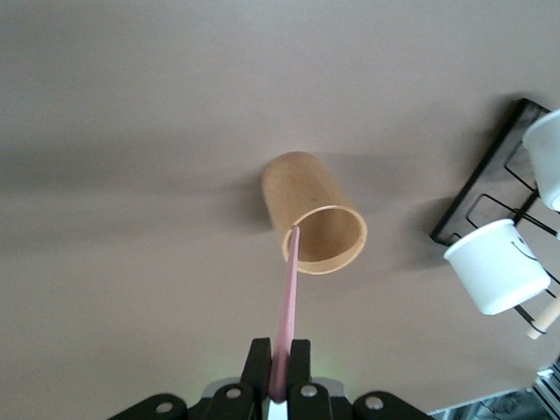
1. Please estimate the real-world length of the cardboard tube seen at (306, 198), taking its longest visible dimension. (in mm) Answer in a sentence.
The length of the cardboard tube seen at (306, 198) is about 139 millimetres.
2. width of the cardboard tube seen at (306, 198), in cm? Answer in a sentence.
For the cardboard tube seen at (306, 198), the width is 7.6 centimetres.
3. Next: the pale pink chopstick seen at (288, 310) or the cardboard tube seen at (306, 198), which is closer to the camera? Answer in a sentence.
Of the pale pink chopstick seen at (288, 310) and the cardboard tube seen at (306, 198), the one in front from the camera's view is the pale pink chopstick.
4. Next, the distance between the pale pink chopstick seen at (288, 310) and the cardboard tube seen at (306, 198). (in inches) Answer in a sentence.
The pale pink chopstick seen at (288, 310) and the cardboard tube seen at (306, 198) are 7.0 inches apart.
